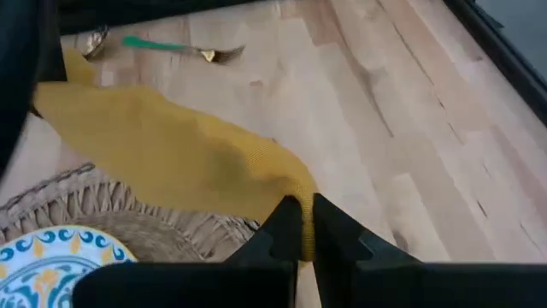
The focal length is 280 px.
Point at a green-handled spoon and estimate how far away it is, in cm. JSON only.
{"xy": [215, 56], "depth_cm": 40.3}
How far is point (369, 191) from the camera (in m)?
0.30
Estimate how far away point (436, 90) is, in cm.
36.2
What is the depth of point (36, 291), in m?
0.25
